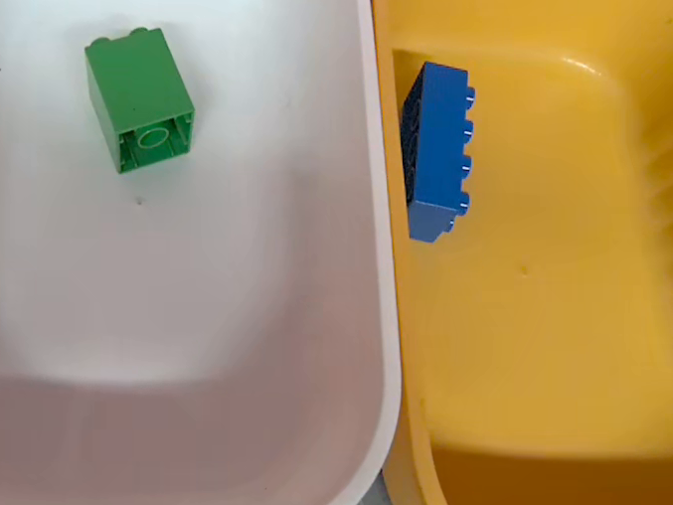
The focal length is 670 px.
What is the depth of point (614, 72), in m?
0.325
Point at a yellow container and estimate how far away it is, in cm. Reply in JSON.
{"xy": [640, 419], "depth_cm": 27.3}
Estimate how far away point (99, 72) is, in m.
0.258
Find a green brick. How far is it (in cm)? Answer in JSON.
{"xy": [136, 87], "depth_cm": 25.8}
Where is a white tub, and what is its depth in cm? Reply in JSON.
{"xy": [103, 357], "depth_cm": 25.1}
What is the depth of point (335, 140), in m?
0.255
